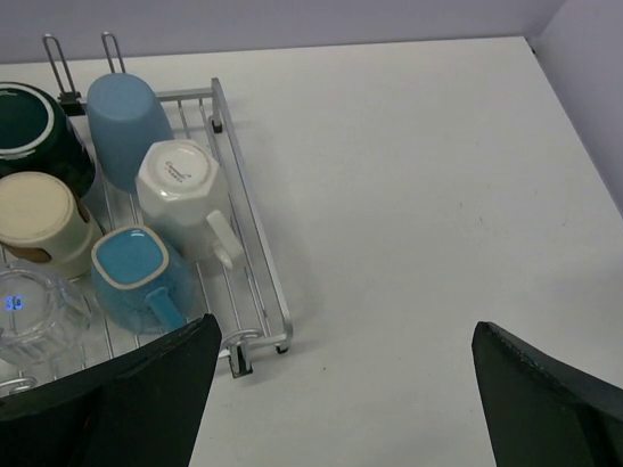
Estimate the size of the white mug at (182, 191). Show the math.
Actual size: about 11.4 cm
Opposite edges: (170, 141), (199, 259)
Apparent size = sqrt((199 - 170)^2 + (259 - 141)^2) = 122 px
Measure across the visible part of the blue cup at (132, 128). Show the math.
Actual size: about 6.9 cm
Opposite edges: (93, 142), (166, 117)
Apparent size = sqrt((166 - 93)^2 + (142 - 117)^2) = 77 px
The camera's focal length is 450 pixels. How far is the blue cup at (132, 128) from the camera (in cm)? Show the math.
Depth = focal length * actual size / apparent size = 450 * 6.9 / 77 = 40.3 cm
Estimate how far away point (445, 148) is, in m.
0.67
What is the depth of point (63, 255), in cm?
37.4
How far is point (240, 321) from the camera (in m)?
0.50
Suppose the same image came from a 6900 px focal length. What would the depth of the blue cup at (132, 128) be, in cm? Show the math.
Depth = focal length * actual size / apparent size = 6900 * 6.9 / 77 = 618.3 cm
